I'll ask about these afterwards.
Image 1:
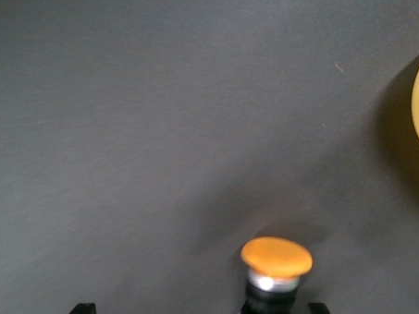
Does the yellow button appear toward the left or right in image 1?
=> right
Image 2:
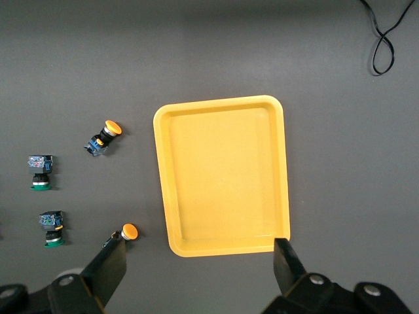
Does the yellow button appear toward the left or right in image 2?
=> left
